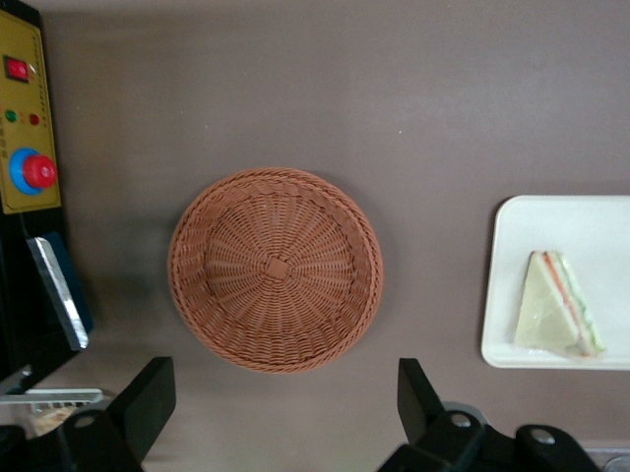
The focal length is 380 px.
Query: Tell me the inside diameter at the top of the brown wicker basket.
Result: about 11 in
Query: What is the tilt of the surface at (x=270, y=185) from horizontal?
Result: about 56 deg
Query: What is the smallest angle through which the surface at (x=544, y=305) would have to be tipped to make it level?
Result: about 7 deg
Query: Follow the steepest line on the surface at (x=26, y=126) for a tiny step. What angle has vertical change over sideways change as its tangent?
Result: about 88 deg
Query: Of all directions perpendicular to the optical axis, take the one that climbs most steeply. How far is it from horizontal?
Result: about 13 deg
